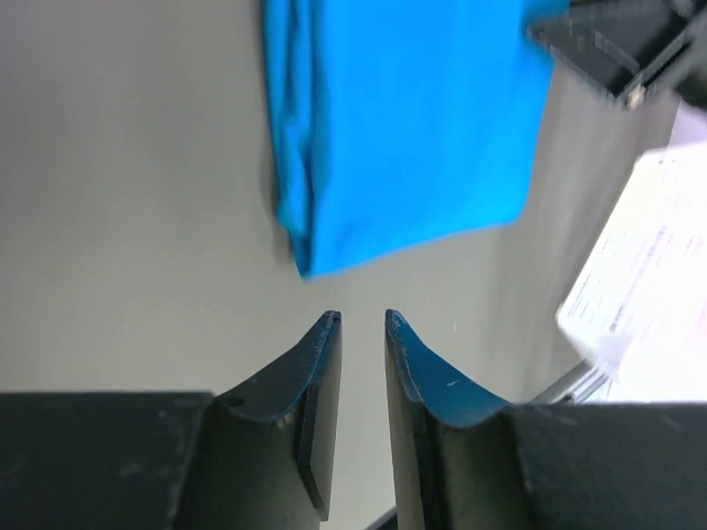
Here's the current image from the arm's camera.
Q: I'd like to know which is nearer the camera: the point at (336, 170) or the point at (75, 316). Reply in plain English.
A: In this photo, of the point at (336, 170) and the point at (75, 316), the one closer to the camera is the point at (75, 316).
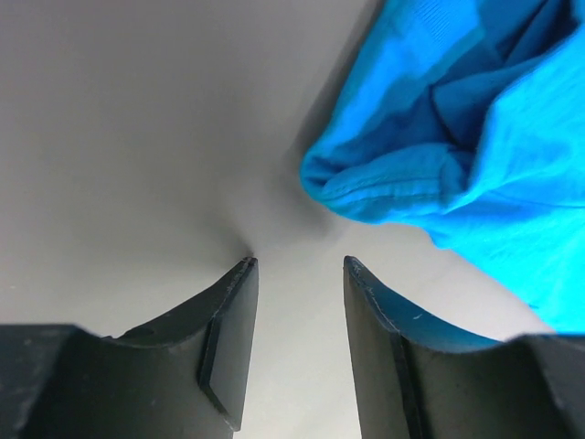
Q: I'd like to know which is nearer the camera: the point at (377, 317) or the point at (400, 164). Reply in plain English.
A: In this photo, of the point at (377, 317) and the point at (400, 164), the one closer to the camera is the point at (377, 317).
